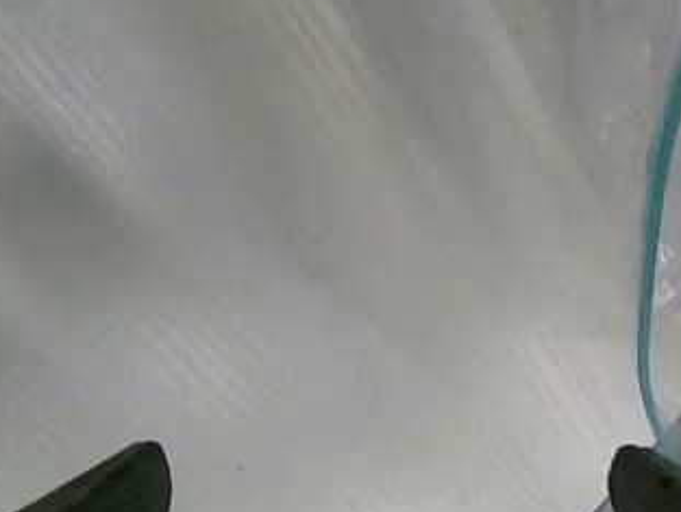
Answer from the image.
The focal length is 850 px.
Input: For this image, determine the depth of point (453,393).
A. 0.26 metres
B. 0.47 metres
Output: A
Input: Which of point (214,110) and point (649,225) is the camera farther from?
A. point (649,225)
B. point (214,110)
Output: A
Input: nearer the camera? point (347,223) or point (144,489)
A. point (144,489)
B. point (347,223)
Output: A
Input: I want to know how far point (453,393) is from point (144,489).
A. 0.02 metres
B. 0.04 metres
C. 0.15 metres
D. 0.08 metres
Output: C
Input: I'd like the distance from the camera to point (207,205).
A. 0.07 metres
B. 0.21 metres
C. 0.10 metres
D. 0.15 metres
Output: B
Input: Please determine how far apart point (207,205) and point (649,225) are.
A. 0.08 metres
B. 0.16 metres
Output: B
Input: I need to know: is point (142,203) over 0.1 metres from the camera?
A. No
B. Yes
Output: B
